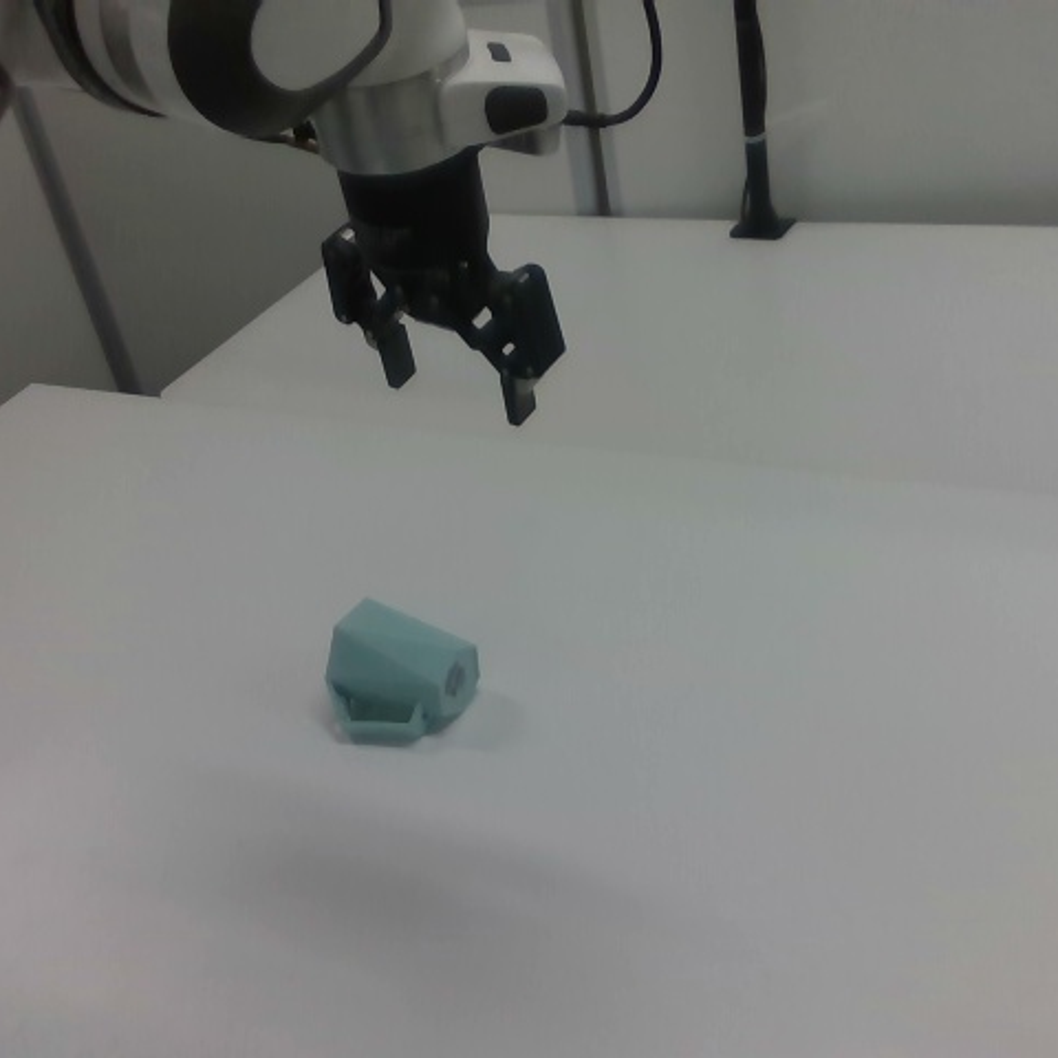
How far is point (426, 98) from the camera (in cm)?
64.5
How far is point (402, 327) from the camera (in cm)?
81.6
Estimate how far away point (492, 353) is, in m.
0.753
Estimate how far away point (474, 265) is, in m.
0.722
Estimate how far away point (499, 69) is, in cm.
66.6
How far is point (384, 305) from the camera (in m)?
0.770
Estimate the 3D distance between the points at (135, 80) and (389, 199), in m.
0.148
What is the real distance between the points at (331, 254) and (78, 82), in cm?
19.2
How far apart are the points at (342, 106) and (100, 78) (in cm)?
11.2
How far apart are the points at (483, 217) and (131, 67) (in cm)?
21.0
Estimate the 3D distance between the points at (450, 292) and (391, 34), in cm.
15.6
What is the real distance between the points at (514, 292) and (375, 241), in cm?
7.8
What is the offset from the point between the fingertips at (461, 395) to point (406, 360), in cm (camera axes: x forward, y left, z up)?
1.6, 3.5, 2.3
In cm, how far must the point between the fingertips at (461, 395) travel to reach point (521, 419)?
5.0
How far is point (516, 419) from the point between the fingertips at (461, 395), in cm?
5.1
